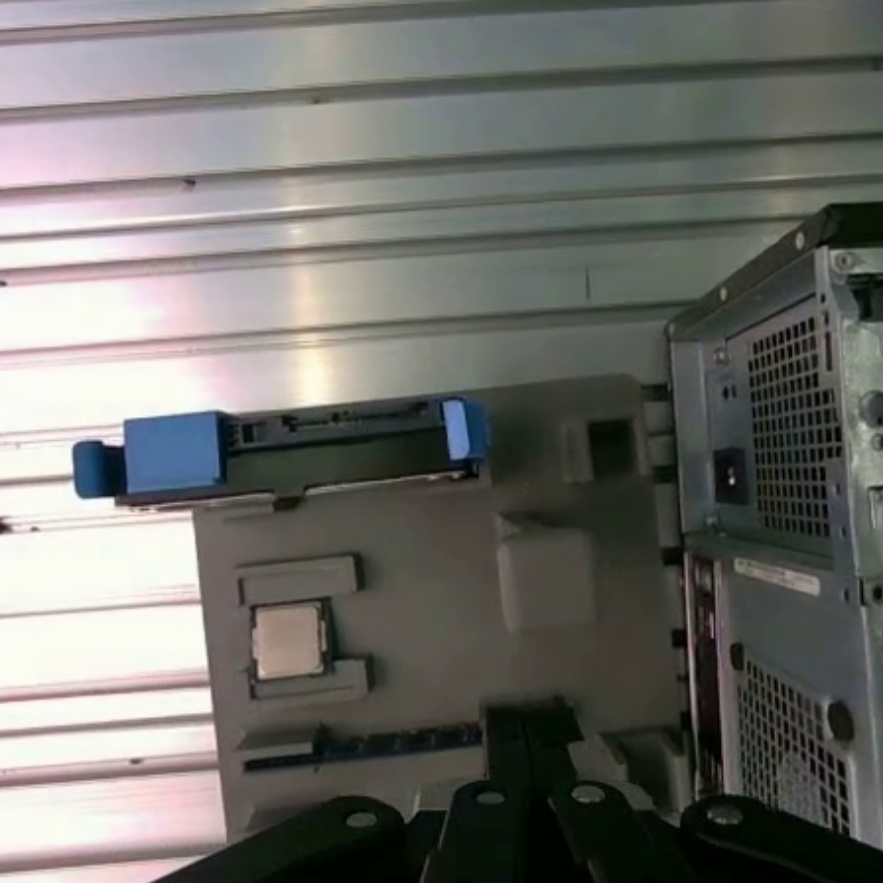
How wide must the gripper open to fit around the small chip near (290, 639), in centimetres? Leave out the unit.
3.4
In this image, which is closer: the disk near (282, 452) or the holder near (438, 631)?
disk
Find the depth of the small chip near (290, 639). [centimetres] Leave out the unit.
35.6
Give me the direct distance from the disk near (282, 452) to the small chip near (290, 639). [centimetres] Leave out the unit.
16.2
